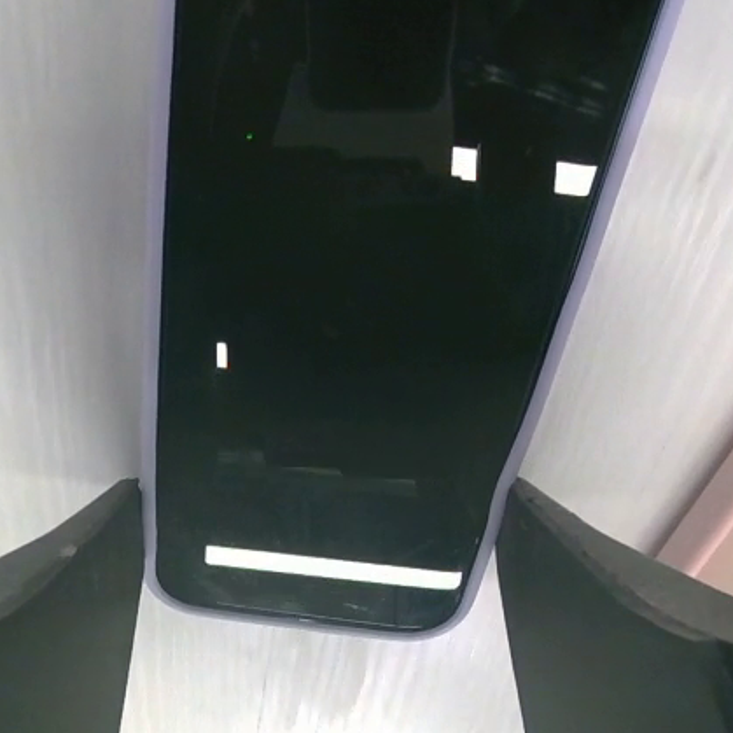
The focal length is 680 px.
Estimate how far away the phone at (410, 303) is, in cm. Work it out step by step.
Physical size ~ 7.1 cm
Opposite edges: (162, 291), (562, 311)
Size in pixels = sqrt((562 - 162)**2 + (311 - 291)**2) = 400 px
Distance = focal length * physical size / size in pixels = 680 * 7.1 / 400 = 12.1 cm
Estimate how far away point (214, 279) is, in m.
0.120
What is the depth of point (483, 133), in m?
0.108
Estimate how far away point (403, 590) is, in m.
0.150
